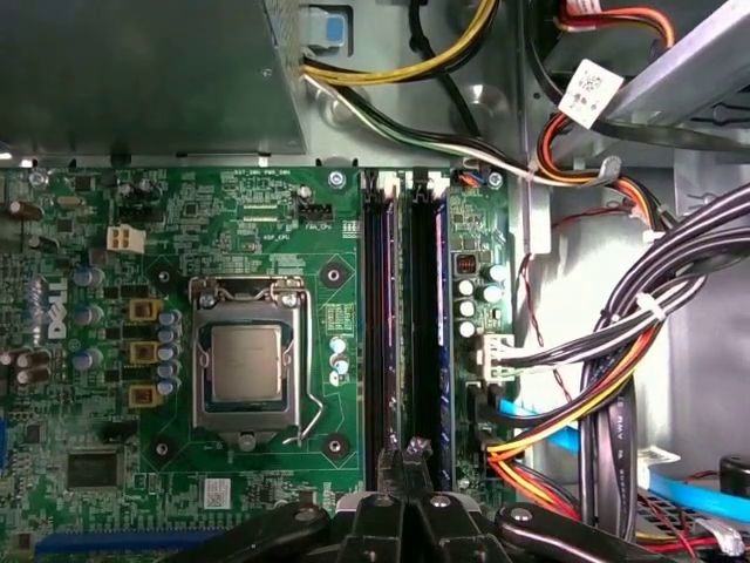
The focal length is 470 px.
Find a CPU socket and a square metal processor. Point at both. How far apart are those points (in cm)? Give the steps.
CPU socket: pixel (251, 321), depth ~ 20.1 cm
Square metal processor: pixel (246, 352), depth ~ 20.0 cm
Difference in the image plane ~ 1.3 cm
Depth difference = 20.1 - 20.0 = 0.1 cm
Distance = sqrt(difference in the image plane**2 + depth difference**2) = sqrt(1.3**2 + 0.1**2) = 1.3 cm
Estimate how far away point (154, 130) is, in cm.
18.9
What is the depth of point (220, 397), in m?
0.20
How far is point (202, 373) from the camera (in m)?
0.20
